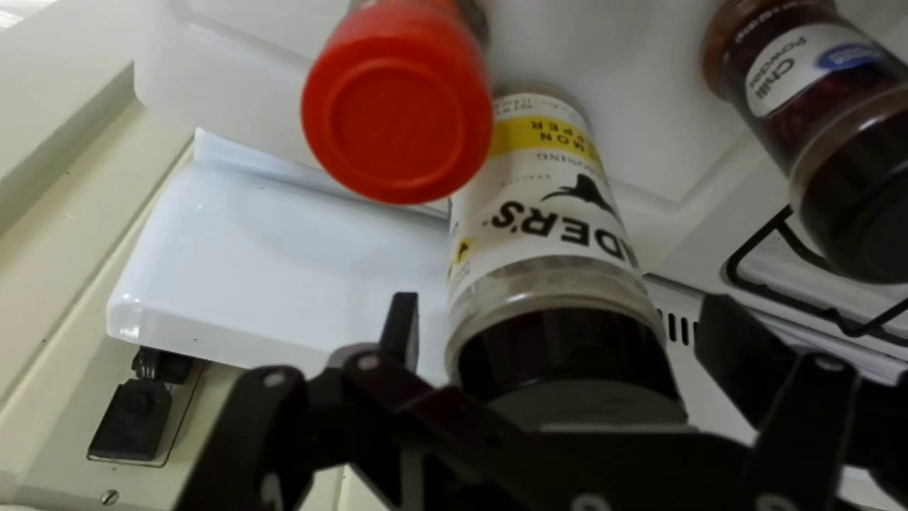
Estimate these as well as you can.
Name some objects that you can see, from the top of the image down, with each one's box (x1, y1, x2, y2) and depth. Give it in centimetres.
1. red-capped spice bottle: [702, 0, 908, 283]; 15.0 cm
2. red-capped spice bottle: [301, 0, 492, 204]; 11.5 cm
3. lemon pepper seasoning bottle: [445, 84, 685, 429]; 13.5 cm

